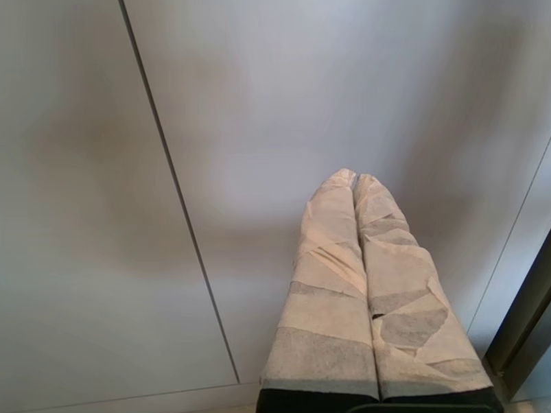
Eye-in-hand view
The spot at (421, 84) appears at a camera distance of 45.9 cm.
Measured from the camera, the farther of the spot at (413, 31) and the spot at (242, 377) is the spot at (242, 377).
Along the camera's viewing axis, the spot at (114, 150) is 48.2 cm out.
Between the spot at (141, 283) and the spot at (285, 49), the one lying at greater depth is the spot at (141, 283).
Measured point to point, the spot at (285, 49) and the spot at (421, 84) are 14.9 cm apart.
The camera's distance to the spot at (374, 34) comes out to 41.8 cm.
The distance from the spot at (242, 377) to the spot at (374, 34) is 69.4 cm.
